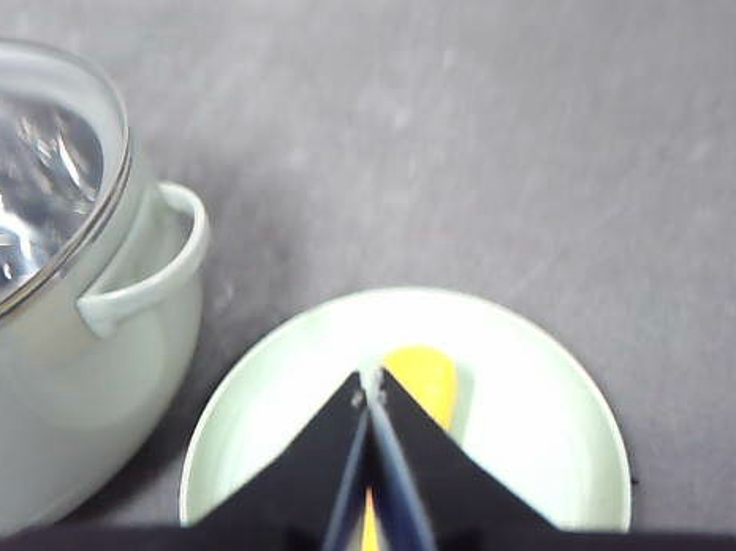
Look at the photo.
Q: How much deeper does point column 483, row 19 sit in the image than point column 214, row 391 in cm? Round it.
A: 24 cm
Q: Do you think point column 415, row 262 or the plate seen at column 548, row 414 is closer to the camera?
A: the plate seen at column 548, row 414
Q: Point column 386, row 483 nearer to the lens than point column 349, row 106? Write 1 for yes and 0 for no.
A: 1
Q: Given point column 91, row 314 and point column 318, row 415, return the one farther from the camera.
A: point column 91, row 314
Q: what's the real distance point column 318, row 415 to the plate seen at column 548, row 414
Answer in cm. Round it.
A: 27 cm
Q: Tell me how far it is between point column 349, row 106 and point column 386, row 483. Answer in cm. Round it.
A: 49 cm
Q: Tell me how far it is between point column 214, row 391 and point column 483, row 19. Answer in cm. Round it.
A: 42 cm
